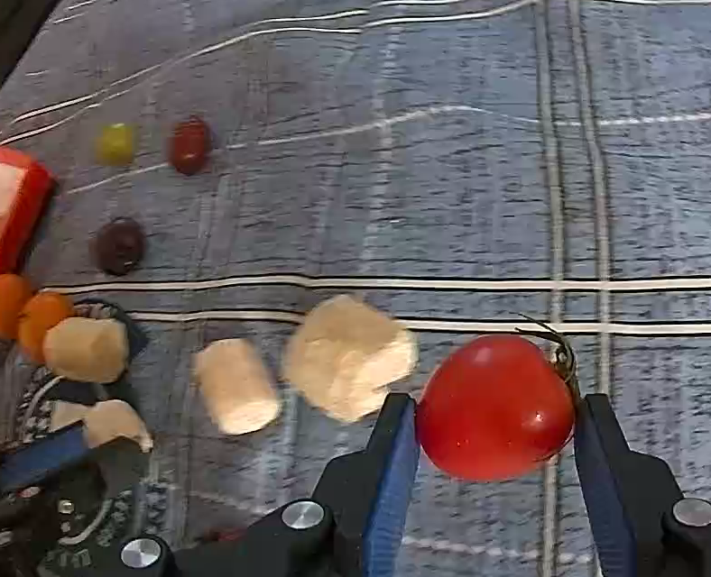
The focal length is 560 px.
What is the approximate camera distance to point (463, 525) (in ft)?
0.514

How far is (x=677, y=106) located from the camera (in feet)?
0.565

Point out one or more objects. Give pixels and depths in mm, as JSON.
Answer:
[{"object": "tomato", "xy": [495, 405], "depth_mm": 103}]

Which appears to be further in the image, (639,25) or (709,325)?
(639,25)

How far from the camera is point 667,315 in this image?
0.152 metres

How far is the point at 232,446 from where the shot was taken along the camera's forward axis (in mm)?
200

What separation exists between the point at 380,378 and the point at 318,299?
54 millimetres

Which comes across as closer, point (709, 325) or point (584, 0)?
point (709, 325)

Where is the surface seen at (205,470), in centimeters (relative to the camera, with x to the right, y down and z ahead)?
(-6.1, 6.9, 20.2)

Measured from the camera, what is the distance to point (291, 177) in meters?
0.236

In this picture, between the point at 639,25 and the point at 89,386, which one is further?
the point at 89,386

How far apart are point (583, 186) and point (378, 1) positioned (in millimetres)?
158

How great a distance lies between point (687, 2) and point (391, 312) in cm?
18.7

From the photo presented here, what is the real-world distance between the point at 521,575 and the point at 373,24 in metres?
0.246

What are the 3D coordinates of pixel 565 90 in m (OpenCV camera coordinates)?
(0.079, -0.078, 0.196)

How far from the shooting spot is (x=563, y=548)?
0.141 meters

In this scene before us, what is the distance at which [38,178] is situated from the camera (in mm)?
311

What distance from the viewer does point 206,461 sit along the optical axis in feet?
0.667
